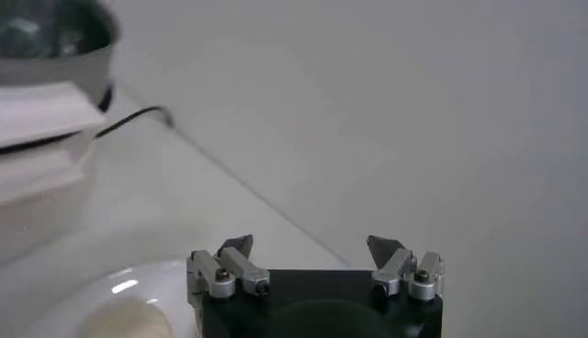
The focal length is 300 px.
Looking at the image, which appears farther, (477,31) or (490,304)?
(490,304)

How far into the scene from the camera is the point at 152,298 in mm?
312

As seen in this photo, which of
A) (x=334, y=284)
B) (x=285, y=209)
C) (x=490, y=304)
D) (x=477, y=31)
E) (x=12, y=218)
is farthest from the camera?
(x=285, y=209)

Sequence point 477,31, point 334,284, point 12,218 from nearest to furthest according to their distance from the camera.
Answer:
point 334,284
point 12,218
point 477,31

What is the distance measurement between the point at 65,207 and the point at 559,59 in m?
0.546

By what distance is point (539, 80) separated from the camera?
0.315 meters

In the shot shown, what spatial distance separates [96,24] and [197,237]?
0.859 ft

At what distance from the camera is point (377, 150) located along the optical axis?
1.425 feet

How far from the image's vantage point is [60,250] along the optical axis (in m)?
0.306

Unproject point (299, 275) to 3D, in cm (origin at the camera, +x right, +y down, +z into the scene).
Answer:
(0.1, 5.6, 16.2)

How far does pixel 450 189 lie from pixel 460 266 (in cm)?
11.2

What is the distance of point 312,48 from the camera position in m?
0.445

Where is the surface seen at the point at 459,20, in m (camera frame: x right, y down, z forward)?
(0.185, -0.170, 0.340)

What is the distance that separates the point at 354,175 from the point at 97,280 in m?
0.346

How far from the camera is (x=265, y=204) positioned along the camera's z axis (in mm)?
501

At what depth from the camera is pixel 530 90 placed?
12.64 inches

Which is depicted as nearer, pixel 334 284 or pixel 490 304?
pixel 334 284

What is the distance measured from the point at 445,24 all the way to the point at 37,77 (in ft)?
1.278

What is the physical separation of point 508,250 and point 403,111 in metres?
0.218

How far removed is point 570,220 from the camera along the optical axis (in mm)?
332

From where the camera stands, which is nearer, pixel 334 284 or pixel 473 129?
pixel 334 284

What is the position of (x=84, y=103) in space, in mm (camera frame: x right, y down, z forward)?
(-145, -46, 203)

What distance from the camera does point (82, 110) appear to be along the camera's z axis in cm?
19.9
